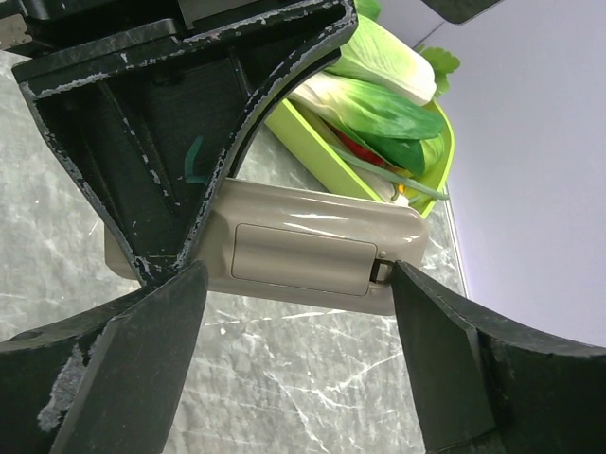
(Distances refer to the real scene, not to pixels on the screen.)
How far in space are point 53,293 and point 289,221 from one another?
0.295 m

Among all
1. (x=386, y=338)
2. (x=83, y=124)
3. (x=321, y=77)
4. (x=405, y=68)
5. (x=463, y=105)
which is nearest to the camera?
(x=83, y=124)

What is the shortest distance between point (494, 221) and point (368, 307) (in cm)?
58.7

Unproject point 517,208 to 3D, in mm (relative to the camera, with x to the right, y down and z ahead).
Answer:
(350, -28, 623)

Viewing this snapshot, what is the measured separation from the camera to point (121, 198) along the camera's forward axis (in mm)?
131

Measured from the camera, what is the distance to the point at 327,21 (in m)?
0.111

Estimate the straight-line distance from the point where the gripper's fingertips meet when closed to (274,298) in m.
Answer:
0.018

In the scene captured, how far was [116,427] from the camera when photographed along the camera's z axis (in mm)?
86

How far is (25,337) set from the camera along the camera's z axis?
76 millimetres

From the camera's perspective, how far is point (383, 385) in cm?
50.8

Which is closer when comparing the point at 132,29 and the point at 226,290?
the point at 132,29

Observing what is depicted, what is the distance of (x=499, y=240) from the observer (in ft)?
2.127

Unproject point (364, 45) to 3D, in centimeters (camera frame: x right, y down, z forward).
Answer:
(6.3, -20.9, 43.2)

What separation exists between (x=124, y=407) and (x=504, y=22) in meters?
0.800

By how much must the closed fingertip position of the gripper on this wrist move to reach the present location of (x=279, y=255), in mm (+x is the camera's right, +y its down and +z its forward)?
(-6, -6, -3)

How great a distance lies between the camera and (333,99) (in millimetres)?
446

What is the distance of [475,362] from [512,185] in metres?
0.648

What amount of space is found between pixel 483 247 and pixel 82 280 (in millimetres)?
620

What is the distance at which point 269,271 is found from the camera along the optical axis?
0.148 metres

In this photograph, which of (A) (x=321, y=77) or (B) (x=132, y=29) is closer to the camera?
(B) (x=132, y=29)

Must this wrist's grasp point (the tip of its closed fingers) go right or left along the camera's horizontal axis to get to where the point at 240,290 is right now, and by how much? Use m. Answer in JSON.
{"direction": "left", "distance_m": 0.023}

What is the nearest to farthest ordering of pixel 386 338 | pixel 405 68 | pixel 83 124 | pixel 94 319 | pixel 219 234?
pixel 94 319
pixel 83 124
pixel 219 234
pixel 405 68
pixel 386 338

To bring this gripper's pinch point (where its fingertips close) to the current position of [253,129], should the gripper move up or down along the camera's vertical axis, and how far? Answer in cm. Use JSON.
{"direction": "up", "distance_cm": 5.8}

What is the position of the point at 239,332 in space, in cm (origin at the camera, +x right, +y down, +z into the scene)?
(-7.9, 12.0, 41.5)

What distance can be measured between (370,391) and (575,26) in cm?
62.2

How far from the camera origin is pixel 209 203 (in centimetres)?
13.2

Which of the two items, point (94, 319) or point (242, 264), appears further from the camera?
point (242, 264)
